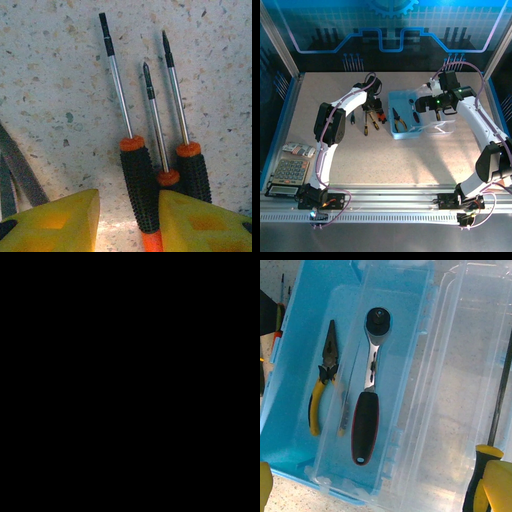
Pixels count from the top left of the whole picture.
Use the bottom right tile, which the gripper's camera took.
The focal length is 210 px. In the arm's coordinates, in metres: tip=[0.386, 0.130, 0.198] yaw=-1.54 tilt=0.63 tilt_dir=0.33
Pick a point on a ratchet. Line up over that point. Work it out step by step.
Ratchet: at (367, 391)
Where the gripper would land: (402, 444)
Error right in the picture ≈ -0.029 m
Error up in the picture ≈ 0.051 m
Picture right, in the arm's axes = (cos(yaw), sin(yaw)) = (cos(-1.54), sin(-1.54)) = (0.031, -1.000)
Picture up, in the arm's axes = (-sin(yaw), cos(yaw)) = (1.000, 0.031)
Move = error right × picture right + error up × picture up = -0.029 × (0.031, -1.000) + 0.051 × (1.000, 0.031) = (0.050, 0.031) m
Target = tip + move = (0.386, 0.130) + (0.050, 0.031) = (0.436, 0.161) m
Distance to move = √(0.050² + 0.031²) = 0.059 m
Lined up before moving (within 0.02 m)? 0.059 ≥ 0.02, so no
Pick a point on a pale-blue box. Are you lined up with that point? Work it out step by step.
Pale-blue box: at (288, 424)
Where the gripper would land: (402, 444)
Error right in the picture ≈ -0.154 m
Error up in the picture ≈ 0.021 m
Picture right, in the arm's axes = (cos(yaw), sin(yaw)) = (cos(-1.54), sin(-1.54)) = (0.031, -1.000)
Picture up, in the arm's axes = (-sin(yaw), cos(yaw)) = (1.000, 0.031)
Move = error right × picture right + error up × picture up = -0.154 × (0.031, -1.000) + 0.021 × (1.000, 0.031) = (0.016, 0.155) m
Target = tip + move = (0.386, 0.130) + (0.016, 0.155) = (0.402, 0.285) m
Distance to move = √(0.016² + 0.155²) = 0.156 m
Lined up (within 0.02 m)? 0.156 ≥ 0.02, so no
